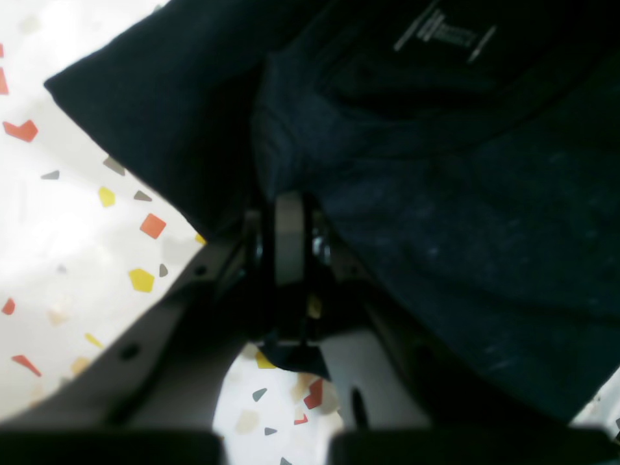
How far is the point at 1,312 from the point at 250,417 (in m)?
0.121

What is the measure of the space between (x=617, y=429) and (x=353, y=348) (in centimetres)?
25.2

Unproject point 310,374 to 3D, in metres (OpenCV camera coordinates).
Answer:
(0.000, 0.070, 0.173)

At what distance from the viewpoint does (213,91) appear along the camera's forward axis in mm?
131

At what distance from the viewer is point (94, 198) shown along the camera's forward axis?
13.9 centimetres

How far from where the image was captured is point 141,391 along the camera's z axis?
5.3cm

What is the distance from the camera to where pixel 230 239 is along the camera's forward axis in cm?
9.7

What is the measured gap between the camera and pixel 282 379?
17.0 centimetres

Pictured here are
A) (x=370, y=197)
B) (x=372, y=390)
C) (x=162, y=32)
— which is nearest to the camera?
(x=372, y=390)

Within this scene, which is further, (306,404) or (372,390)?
(306,404)

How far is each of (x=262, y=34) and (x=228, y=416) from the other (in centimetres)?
16.9

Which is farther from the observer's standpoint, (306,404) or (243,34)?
(306,404)

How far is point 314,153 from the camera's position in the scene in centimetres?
14.3

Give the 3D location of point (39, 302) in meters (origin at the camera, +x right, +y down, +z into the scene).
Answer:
(-0.116, 0.030, 0.141)

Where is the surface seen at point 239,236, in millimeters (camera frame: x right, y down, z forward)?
(-20, 1, 98)

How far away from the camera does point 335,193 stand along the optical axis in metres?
0.149

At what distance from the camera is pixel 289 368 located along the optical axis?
167 millimetres

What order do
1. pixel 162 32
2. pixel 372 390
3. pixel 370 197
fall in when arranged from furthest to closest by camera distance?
pixel 370 197, pixel 162 32, pixel 372 390

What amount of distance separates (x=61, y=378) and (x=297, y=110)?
15.5cm

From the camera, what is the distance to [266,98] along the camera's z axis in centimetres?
13.3

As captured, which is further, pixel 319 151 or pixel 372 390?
pixel 319 151

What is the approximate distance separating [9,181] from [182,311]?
11.8 cm

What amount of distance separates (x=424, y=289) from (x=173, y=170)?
12.0 cm
